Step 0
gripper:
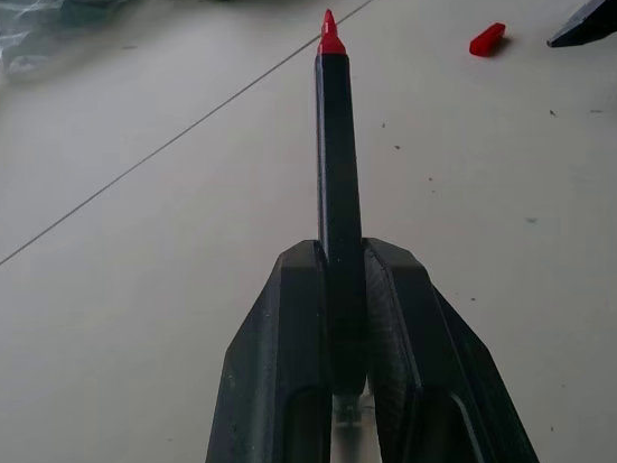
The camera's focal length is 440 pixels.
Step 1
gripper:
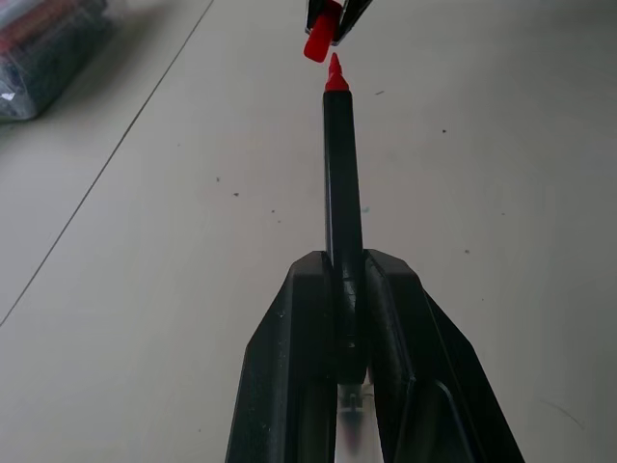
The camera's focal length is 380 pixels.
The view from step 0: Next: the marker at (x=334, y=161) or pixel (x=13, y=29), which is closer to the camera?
The marker at (x=334, y=161).

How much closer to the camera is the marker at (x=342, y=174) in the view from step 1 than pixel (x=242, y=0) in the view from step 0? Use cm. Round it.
26 centimetres.

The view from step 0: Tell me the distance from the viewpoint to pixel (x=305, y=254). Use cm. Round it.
9 centimetres.

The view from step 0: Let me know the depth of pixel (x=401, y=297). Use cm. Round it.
7 centimetres.

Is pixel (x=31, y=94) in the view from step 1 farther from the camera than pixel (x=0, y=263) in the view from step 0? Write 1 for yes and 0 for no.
1

